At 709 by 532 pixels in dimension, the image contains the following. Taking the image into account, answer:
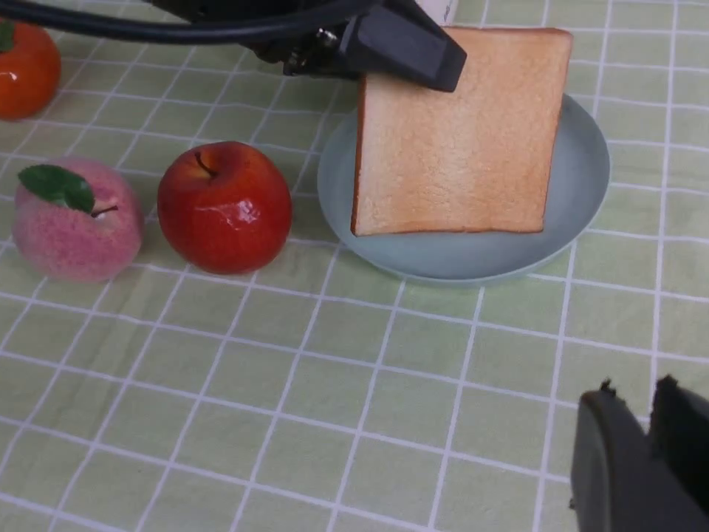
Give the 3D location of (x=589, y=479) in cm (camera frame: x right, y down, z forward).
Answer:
(3.2, 2.9, 9.0)

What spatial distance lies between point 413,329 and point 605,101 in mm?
223

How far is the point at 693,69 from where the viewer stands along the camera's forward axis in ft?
1.552

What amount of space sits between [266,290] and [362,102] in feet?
0.440

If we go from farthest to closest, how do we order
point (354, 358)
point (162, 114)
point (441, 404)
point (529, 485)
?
point (162, 114), point (354, 358), point (441, 404), point (529, 485)

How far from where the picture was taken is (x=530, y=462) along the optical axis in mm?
332

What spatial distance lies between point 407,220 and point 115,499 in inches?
8.85

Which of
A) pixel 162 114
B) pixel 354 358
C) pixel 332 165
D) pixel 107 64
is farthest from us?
pixel 107 64

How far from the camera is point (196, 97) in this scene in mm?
552

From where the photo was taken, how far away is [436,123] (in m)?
0.376

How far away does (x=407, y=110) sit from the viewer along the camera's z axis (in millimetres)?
371

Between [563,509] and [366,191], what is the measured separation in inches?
7.95

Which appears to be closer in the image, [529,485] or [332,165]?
[529,485]

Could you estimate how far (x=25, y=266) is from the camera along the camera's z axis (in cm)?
47.3

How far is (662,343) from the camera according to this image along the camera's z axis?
14.04 inches

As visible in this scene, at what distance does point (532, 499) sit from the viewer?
322mm

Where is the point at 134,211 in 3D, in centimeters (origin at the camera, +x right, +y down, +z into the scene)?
(-13.9, -3.4, 43.1)

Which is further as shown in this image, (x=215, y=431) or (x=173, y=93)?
(x=173, y=93)

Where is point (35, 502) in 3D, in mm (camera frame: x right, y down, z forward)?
(-173, 128, 368)

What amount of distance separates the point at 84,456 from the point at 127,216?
14.5 cm

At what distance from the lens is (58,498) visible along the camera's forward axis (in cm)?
36.6

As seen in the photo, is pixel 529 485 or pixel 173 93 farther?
pixel 173 93

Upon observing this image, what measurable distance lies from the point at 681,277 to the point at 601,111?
143 mm
